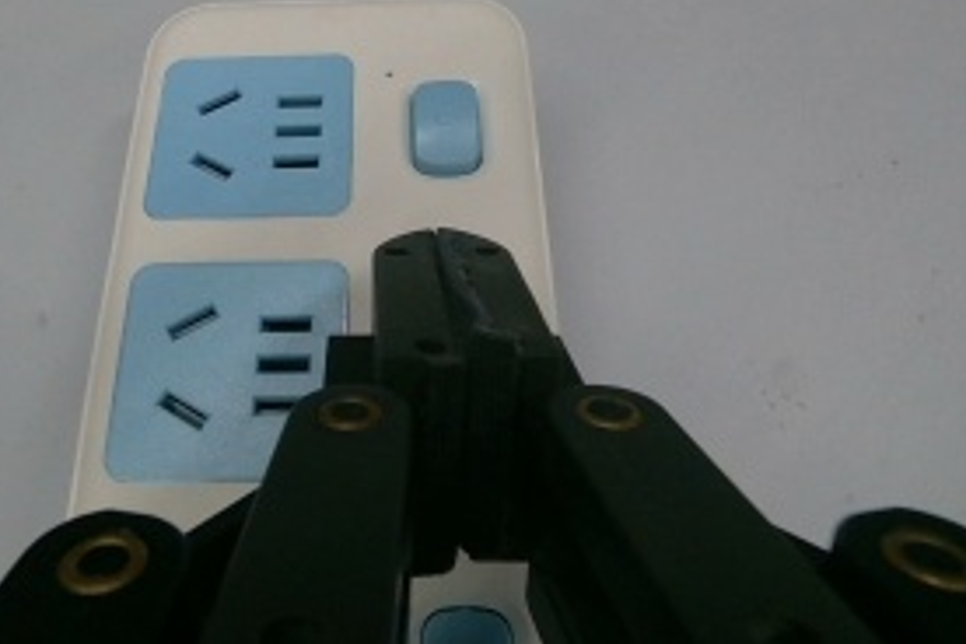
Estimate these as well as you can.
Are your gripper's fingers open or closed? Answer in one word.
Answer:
Closed
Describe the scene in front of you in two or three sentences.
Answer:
A white power strip with light blue socket panels and blue switches lies on a plain grey surface. My black gripper reaches in from the bottom of the view and covers part of the strip.
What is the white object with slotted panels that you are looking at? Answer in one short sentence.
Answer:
It is a power strip.
how wide would u say the blue switch seen at (446, 127) is
(Unit: cm) Use a full sentence.
Answer:
The breadth of the blue switch seen at (446, 127) is about 1.2 centimeters.
